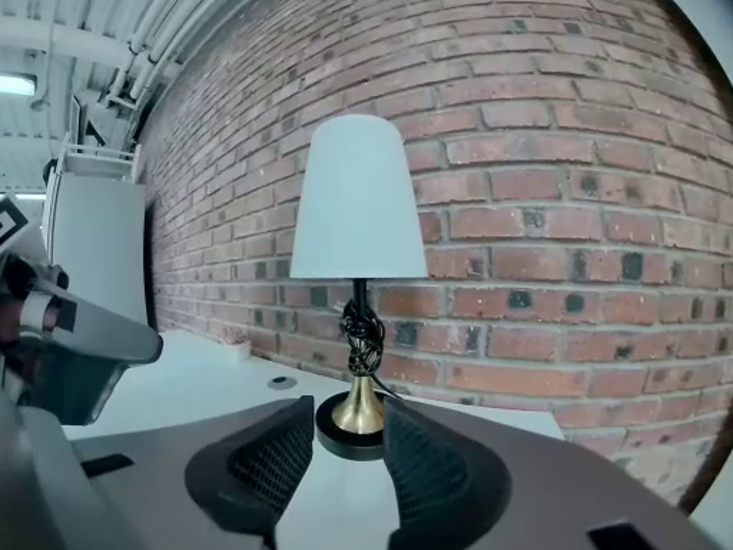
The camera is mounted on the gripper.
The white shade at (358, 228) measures 11.6 cm across.
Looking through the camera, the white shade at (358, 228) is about 18.6 cm away.
